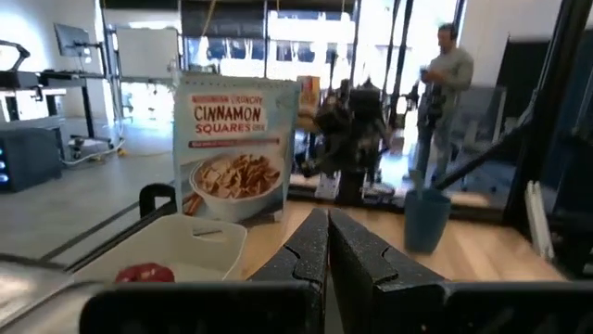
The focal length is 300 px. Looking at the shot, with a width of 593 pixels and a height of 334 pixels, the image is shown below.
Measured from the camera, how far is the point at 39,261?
1774 mm

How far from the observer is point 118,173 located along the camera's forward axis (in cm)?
330.4

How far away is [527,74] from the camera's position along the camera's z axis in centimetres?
351.7

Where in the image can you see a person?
[445,74]

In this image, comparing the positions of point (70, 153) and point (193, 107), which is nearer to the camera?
point (193, 107)

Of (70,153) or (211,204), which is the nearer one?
(211,204)

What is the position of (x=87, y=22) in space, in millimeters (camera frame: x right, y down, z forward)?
(-2984, -2070, 4175)

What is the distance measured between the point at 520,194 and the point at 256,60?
455.9 cm

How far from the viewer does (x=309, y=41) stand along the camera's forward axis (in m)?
4.545

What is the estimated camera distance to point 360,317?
6.8cm

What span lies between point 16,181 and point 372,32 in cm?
451.8

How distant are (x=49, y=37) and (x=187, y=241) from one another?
4563mm

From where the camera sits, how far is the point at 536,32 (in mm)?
3881

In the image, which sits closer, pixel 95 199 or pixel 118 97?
pixel 95 199

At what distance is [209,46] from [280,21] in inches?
46.20

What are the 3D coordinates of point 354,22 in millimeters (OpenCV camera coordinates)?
(810, -2166, 4398)

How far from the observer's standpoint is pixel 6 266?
1678mm

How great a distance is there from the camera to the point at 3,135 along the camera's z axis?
8.368 ft
